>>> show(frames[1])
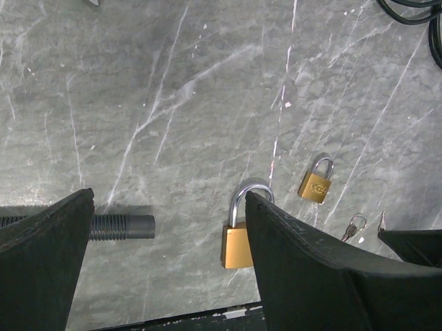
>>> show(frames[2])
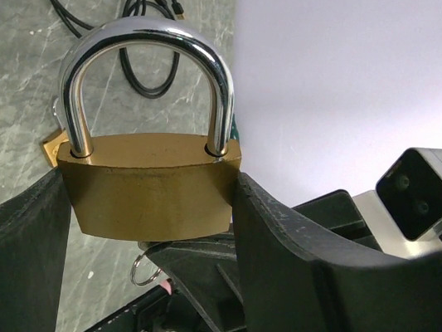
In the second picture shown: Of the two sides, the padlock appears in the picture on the left.
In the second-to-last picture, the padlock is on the right.
